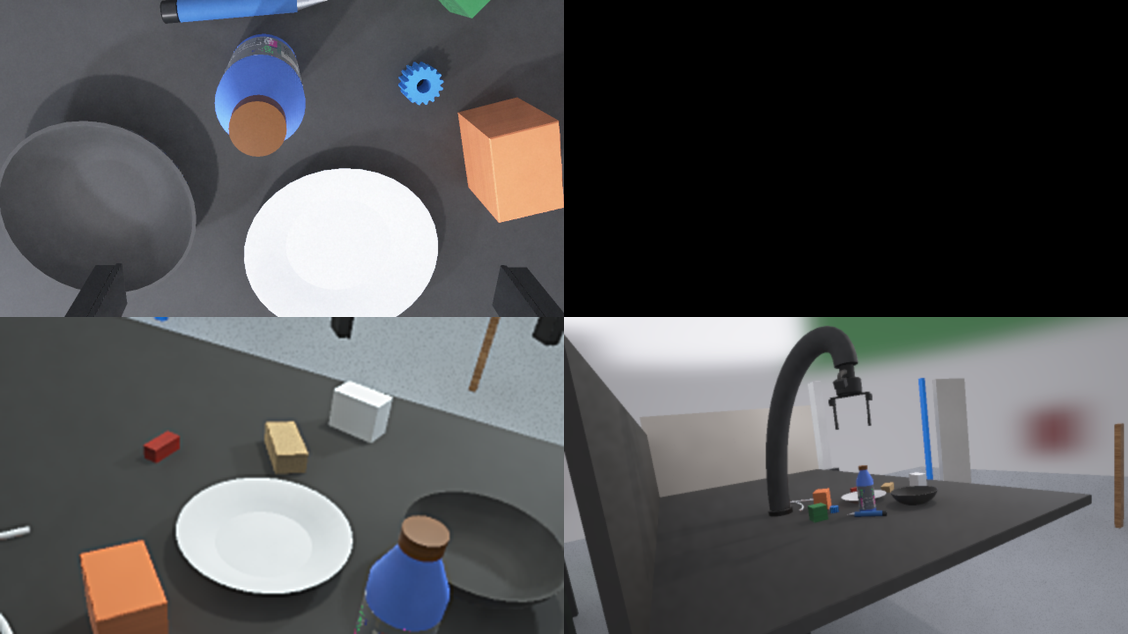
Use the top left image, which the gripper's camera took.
The estimated distance from the plate at (341, 246) to the marker at (226, 9) is 9 inches.
Looking at the block at (513, 158) and pixel (440, 237), the camera sits closer to the block at (513, 158).
Along the camera's viewing axis, the plate at (341, 246) is 18 inches out.
From the viewpoint of this photo, the bottle at (261, 95) is 10 inches away.
Between the marker at (226, 9) and the bowl at (96, 205), the more distant from the lens is the bowl.
Looking at pixel (247, 96) and pixel (526, 252), the one further back is pixel (526, 252).
The gear at (424, 88) lies at roughly 15 inches from the camera.
